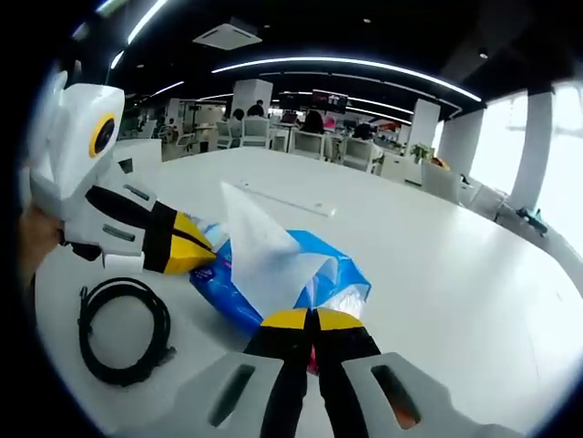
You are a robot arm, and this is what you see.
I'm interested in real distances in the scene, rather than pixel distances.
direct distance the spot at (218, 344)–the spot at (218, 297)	56 millimeters
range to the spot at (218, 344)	135 millimeters
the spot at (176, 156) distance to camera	3024 millimeters
